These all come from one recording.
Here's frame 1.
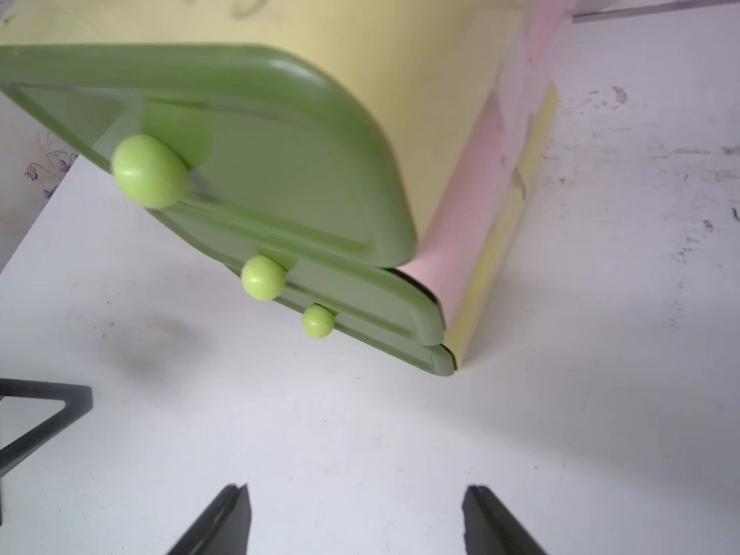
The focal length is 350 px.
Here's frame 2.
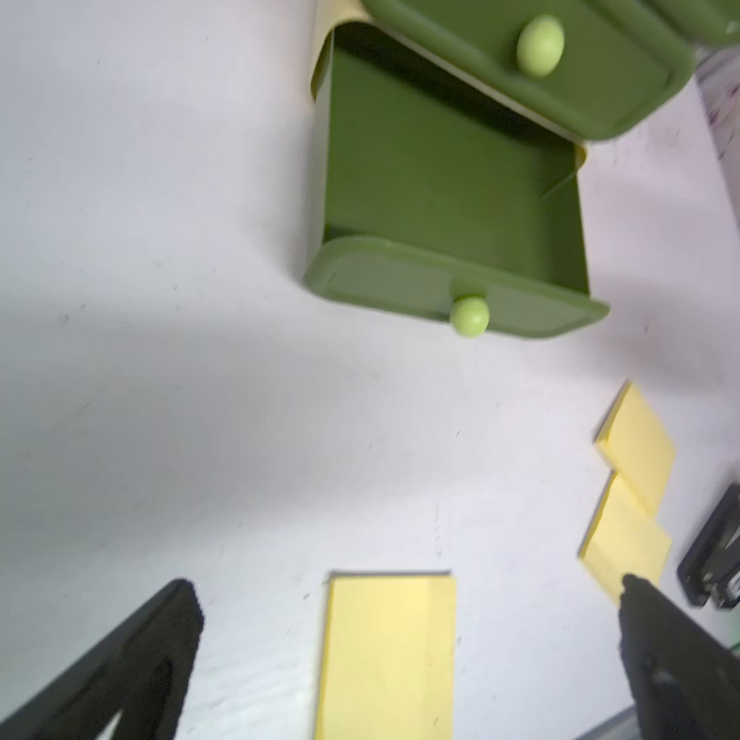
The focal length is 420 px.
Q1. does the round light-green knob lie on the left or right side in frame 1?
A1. left

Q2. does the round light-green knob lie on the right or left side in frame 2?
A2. right

